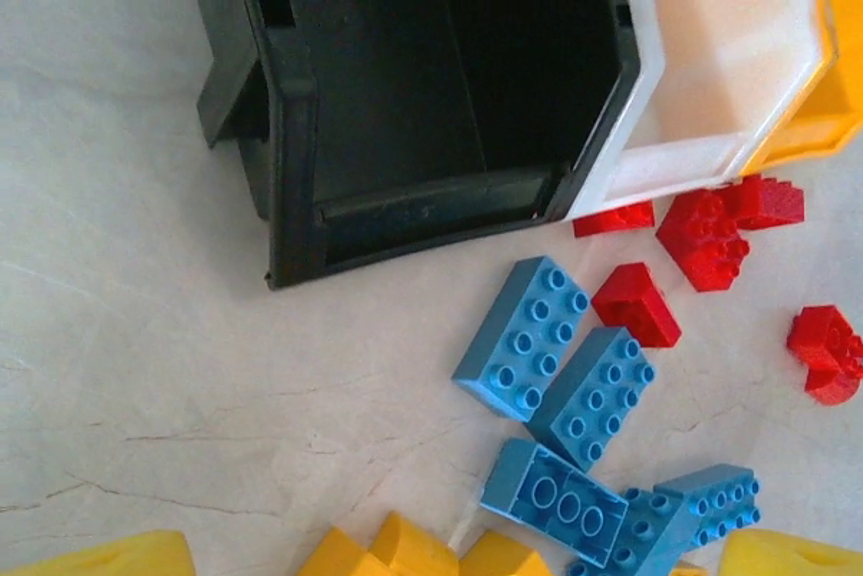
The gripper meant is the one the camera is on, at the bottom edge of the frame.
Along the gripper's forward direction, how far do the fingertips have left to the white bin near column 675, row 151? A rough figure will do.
0.18 m
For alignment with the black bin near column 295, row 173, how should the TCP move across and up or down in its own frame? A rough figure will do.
Left 0.04 m, up 0.05 m
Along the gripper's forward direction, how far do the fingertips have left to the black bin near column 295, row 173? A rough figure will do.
0.08 m
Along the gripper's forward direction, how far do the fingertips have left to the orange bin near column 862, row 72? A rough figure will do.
0.29 m
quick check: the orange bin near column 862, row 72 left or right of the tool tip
Right
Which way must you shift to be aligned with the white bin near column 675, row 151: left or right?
Right
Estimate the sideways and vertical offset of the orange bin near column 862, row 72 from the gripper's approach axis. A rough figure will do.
Right 0.24 m, up 0.07 m
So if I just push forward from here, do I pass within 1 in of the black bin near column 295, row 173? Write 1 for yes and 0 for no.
0
